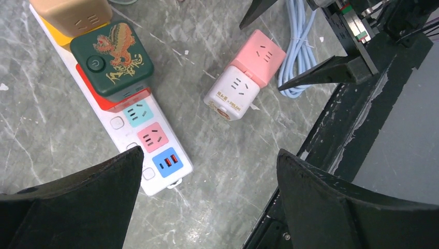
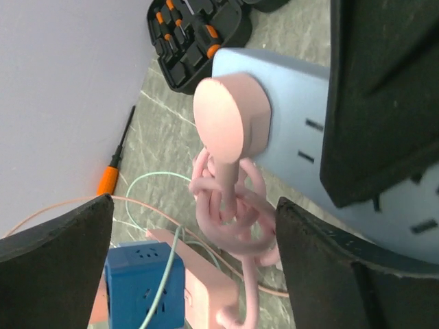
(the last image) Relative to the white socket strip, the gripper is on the left.
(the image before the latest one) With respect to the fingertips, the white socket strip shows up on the left side of the frame.
